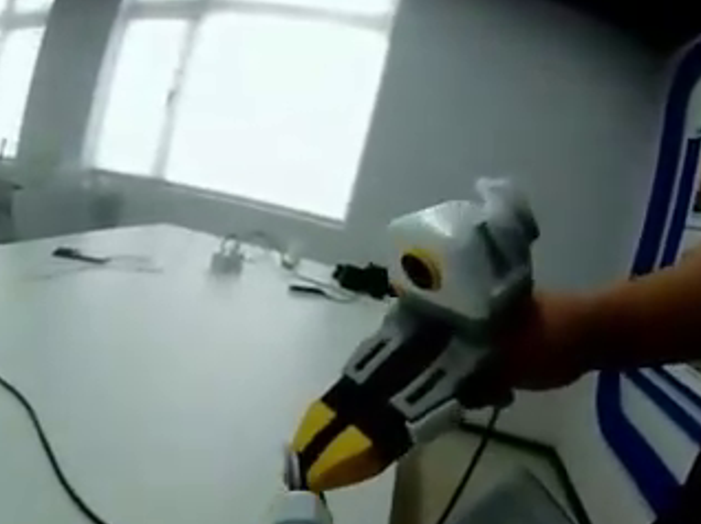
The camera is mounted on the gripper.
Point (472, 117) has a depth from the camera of 2.28 m.
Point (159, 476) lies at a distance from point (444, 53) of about 2.39 m.
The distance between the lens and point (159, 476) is 0.42 m.
